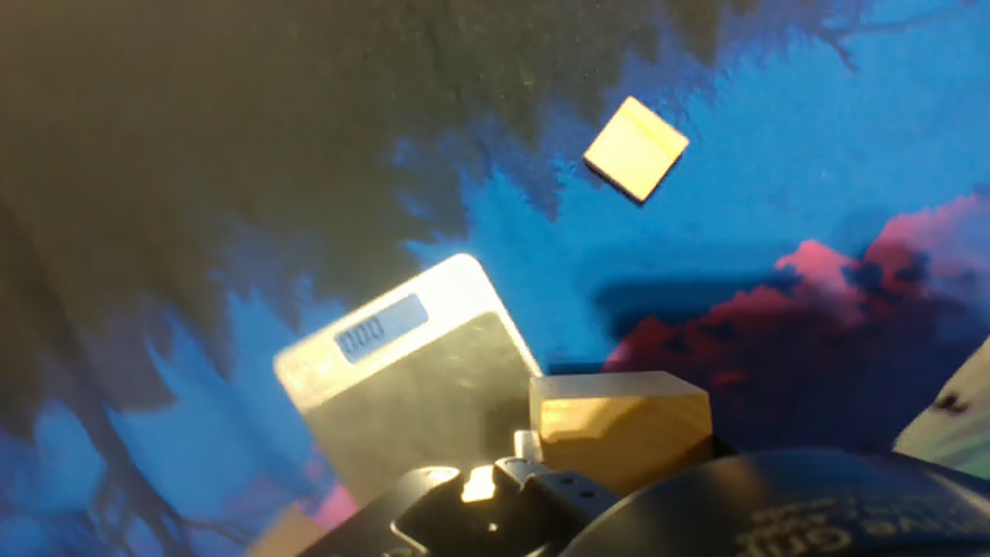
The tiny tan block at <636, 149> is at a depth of 0.277 m.
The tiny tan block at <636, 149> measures 0.031 m across.
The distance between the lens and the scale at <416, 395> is 0.311 m.
